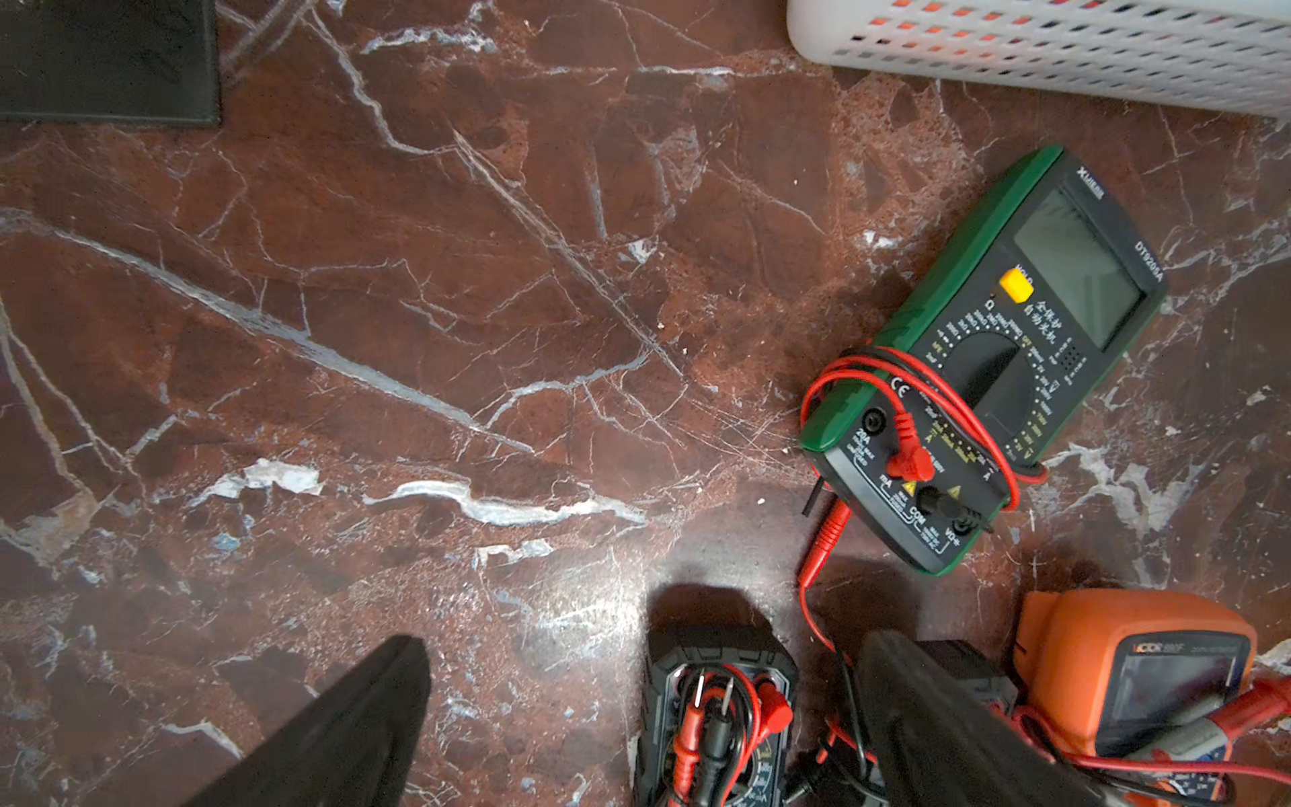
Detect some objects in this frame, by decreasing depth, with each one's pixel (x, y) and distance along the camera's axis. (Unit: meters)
1. green digital multimeter: [1047, 281], 0.190 m
2. orange digital multimeter: [1107, 671], 0.189 m
3. black digital multimeter: [673, 654], 0.189 m

